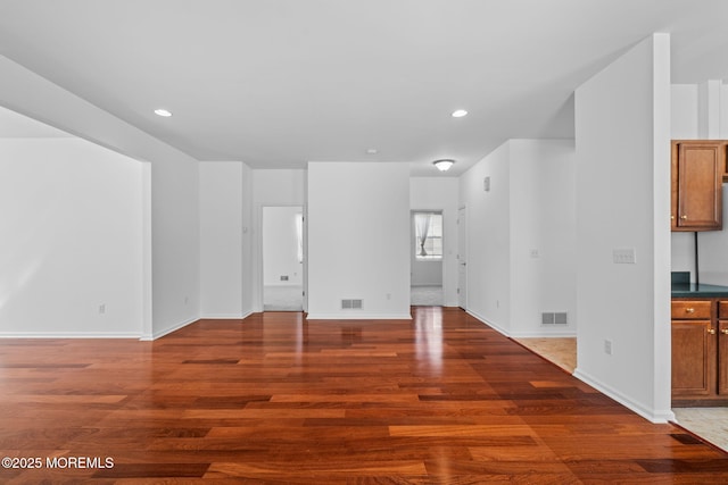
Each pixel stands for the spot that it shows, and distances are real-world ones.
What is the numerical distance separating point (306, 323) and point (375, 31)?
4565 millimetres

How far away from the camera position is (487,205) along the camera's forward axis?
5.65 metres

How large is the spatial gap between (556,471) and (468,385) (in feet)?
3.82

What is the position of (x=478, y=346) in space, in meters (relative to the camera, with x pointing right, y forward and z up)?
(1.47, 4.25, -1.35)

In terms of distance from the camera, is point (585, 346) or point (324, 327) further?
point (324, 327)

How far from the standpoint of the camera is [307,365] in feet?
11.9

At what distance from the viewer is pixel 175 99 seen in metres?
3.42

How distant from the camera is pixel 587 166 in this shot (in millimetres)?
3100

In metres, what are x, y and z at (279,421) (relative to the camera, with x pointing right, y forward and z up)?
(-0.63, 2.44, -1.33)

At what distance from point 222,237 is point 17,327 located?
9.90 ft

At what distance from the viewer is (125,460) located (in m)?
2.01

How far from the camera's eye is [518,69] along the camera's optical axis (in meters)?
2.86

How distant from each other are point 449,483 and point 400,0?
9.29 ft

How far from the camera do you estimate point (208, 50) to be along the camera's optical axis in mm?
2543

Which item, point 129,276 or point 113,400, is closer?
point 113,400

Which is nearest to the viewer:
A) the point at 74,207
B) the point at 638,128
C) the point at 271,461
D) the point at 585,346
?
the point at 271,461

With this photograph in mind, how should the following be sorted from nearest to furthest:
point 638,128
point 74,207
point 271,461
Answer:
1. point 271,461
2. point 638,128
3. point 74,207

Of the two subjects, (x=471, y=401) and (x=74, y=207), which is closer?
(x=471, y=401)

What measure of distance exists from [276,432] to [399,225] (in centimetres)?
432

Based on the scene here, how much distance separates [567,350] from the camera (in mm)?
4113

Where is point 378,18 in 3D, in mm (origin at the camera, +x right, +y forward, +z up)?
(94, 2186, 1483)

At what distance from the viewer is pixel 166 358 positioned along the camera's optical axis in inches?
153

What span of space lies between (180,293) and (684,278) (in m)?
6.50
